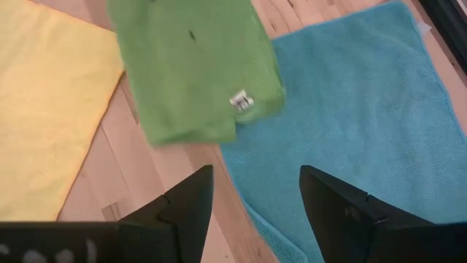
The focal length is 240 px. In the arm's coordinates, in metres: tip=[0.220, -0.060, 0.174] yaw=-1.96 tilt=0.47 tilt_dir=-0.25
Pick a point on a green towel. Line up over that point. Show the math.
Green towel: at (198, 55)
Spot straight below the gripper: (253, 165)
Error right in the picture ~ -0.057 m
Error up in the picture ~ 0.115 m
Picture right, in the arm's axes = (cos(yaw), sin(yaw)) = (cos(-1.96), sin(-1.96)) = (-0.379, -0.925)
Picture up, in the arm's axes = (-sin(yaw), cos(yaw)) = (0.925, -0.379)
Move = error right * picture right + error up * picture up = -0.057 * (-0.379, -0.925) + 0.115 * (0.925, -0.379) = (0.128, 0.009) m
Goal = tip + move = (0.220, -0.060) + (0.128, 0.009) = (0.348, -0.051) m
Length of the move = sqrt(0.128**2 + 0.009**2) = 0.128 m
Lined up before moving (within 0.02 m)? 0.128 >= 0.02, so no
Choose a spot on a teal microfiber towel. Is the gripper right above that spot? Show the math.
Teal microfiber towel: at (365, 125)
Spot straight below the gripper: (253, 165)
Error right in the picture ~ 0.139 m
Error up in the picture ~ 0.049 m
Picture right, in the arm's axes = (cos(yaw), sin(yaw)) = (cos(-1.96), sin(-1.96)) = (-0.379, -0.925)
Picture up, in the arm's axes = (-sin(yaw), cos(yaw)) = (0.925, -0.379)
Move = error right * picture right + error up * picture up = 0.139 * (-0.379, -0.925) + 0.049 * (0.925, -0.379) = (-0.007, -0.147) m
Goal = tip + move = (0.220, -0.060) + (-0.007, -0.147) = (0.213, -0.207) m
Length of the move = sqrt((-0.007)**2 + (-0.147)**2) = 0.147 m
Lined up (within 0.02 m)? 0.147 >= 0.02, so no
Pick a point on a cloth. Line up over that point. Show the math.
Cloth: at (62, 66)
Spot straight below the gripper: (253, 165)
Error right in the picture ~ -0.262 m
Error up in the picture ~ 0.133 m
Picture right, in the arm's axes = (cos(yaw), sin(yaw)) = (cos(-1.96), sin(-1.96)) = (-0.379, -0.925)
Picture up, in the arm's axes = (-sin(yaw), cos(yaw)) = (0.925, -0.379)
Move = error right * picture right + error up * picture up = -0.262 * (-0.379, -0.925) + 0.133 * (0.925, -0.379) = (0.222, 0.192) m
Goal = tip + move = (0.220, -0.060) + (0.222, 0.192) = (0.442, 0.132) m
Length of the move = sqrt(0.222**2 + 0.192**2) = 0.294 m
Lined up before moving (within 0.02 m)? 0.294 >= 0.02, so no
